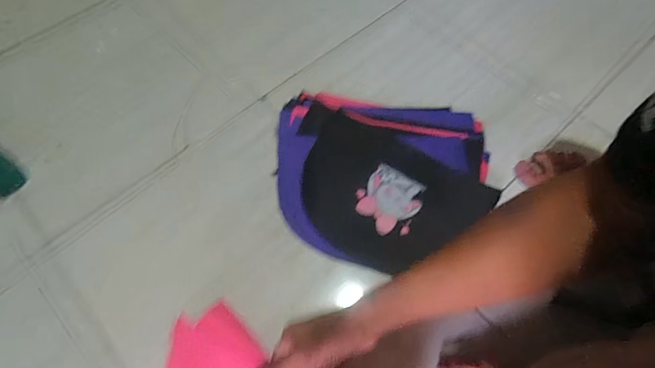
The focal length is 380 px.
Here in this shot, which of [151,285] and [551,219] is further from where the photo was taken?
[151,285]

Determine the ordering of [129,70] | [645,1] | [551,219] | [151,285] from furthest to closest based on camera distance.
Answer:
1. [645,1]
2. [129,70]
3. [151,285]
4. [551,219]

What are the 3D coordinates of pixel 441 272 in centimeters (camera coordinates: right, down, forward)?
(10.8, 8.4, 36.1)

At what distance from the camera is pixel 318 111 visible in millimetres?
635

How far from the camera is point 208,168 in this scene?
24.23 inches

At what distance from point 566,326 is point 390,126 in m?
0.37

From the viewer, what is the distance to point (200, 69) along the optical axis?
73.1 cm

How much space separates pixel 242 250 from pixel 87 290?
21.0 centimetres

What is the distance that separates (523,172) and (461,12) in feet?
1.27

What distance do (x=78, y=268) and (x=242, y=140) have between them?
0.988 ft

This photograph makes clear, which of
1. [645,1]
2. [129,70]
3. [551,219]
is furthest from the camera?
[645,1]

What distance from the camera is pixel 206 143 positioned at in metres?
0.64

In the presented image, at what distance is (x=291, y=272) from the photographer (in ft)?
1.83

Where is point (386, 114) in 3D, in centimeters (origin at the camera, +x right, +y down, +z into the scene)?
(10.1, -12.0, 65.8)

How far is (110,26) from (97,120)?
0.646 feet

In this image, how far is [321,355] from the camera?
0.37 metres

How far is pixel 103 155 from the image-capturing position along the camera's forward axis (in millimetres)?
648

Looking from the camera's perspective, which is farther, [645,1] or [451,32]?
[645,1]

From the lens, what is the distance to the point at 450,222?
1.849 feet

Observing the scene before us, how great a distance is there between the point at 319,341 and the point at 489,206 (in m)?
0.34

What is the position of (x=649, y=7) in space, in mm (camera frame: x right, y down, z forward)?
(686, -376, 815)

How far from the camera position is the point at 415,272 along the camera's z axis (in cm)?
37.1

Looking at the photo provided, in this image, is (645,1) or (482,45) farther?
(645,1)
